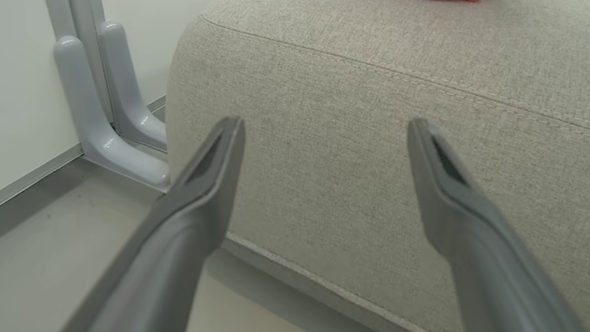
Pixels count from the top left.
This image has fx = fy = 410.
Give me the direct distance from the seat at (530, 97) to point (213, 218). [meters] 0.250
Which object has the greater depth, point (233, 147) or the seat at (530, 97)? seat at (530, 97)
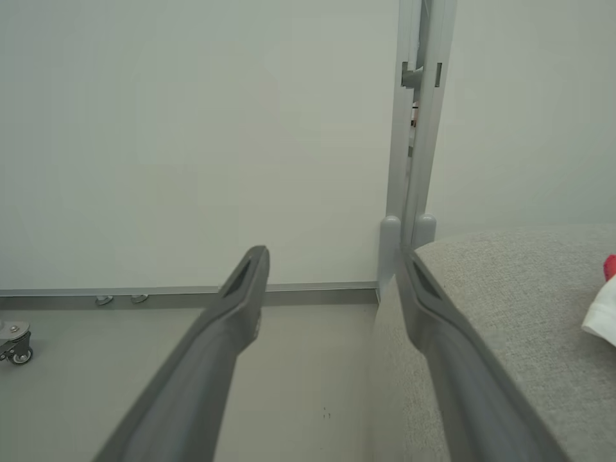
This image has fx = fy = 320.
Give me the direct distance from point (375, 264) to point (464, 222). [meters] 0.195
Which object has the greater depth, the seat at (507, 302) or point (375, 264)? point (375, 264)
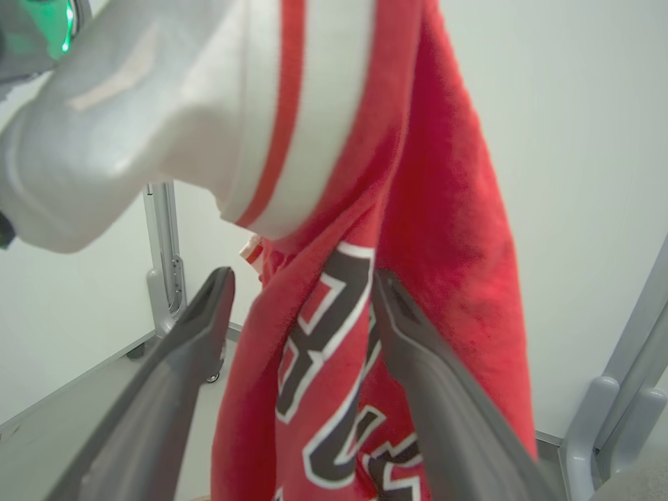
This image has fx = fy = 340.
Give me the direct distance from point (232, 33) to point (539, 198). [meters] 0.619
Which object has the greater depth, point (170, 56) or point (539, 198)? point (539, 198)
